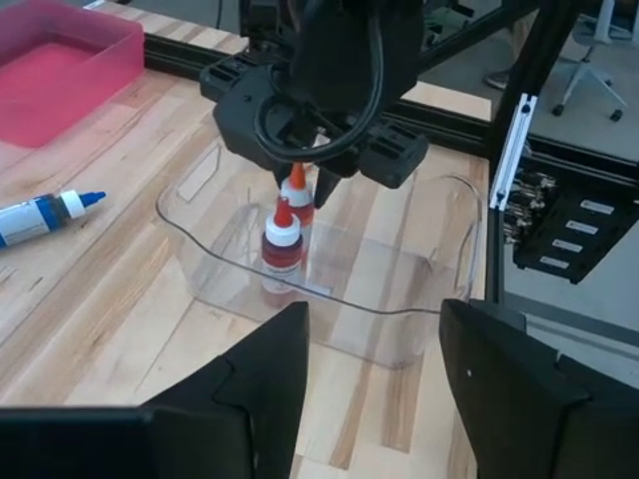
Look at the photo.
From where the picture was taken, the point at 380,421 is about 34.8 centimetres away.
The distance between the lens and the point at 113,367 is 35.8 centimetres.
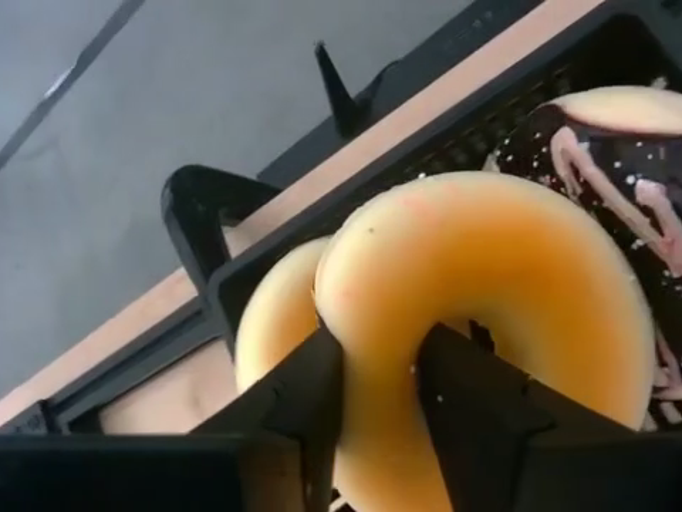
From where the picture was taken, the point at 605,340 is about 9.5 centimetres away.
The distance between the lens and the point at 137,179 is 161.4 centimetres.
